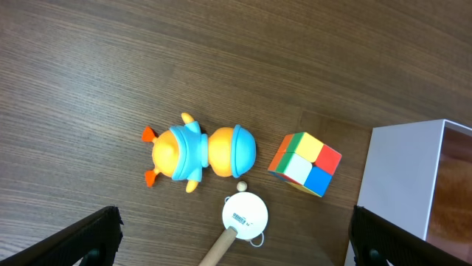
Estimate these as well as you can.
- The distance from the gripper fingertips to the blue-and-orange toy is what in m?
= 0.136
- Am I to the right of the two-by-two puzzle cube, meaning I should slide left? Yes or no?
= no
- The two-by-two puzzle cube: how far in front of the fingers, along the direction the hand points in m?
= 0.134
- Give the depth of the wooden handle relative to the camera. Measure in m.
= 0.255
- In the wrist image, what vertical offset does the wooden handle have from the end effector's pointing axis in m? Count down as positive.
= +0.141
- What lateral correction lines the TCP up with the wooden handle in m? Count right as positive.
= -0.010
